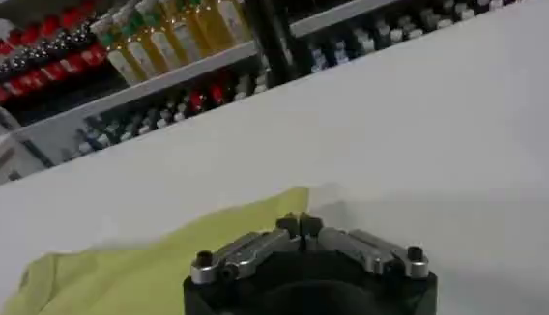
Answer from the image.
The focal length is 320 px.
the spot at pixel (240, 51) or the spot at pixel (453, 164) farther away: the spot at pixel (240, 51)
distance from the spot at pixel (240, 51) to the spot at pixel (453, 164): 30.4 inches
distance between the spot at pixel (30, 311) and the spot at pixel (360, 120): 13.6 inches
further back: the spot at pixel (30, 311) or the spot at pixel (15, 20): the spot at pixel (15, 20)
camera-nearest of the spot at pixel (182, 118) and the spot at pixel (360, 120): the spot at pixel (360, 120)
